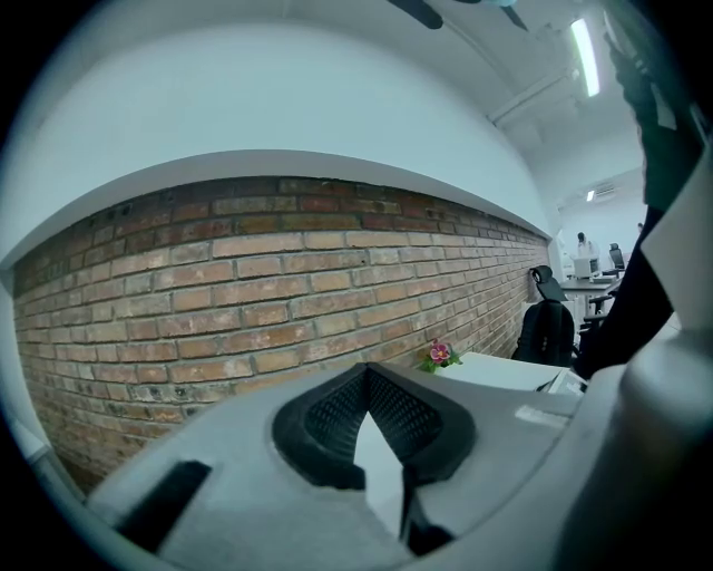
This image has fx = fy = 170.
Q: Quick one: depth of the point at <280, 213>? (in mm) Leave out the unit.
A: 410
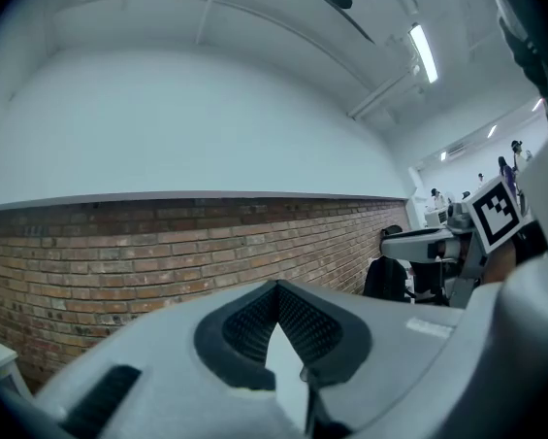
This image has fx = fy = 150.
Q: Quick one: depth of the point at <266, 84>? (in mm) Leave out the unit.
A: 994
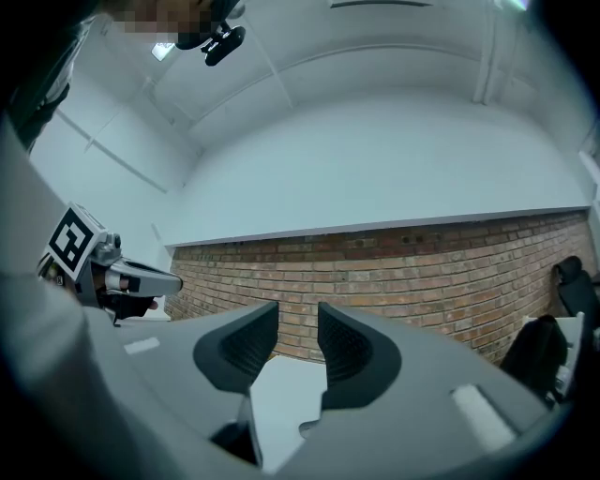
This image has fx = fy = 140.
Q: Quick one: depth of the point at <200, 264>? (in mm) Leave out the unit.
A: 1157
